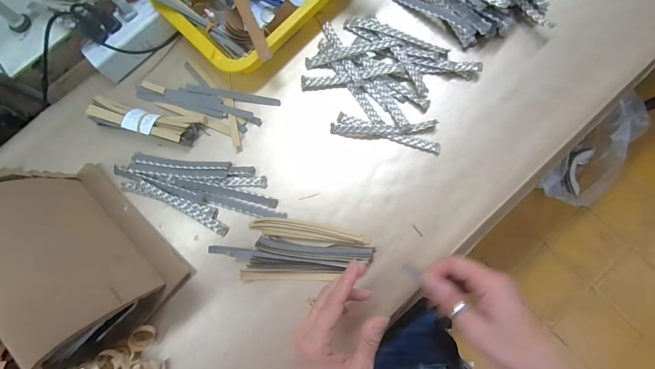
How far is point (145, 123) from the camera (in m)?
0.377
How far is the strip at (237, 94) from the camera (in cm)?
40.3
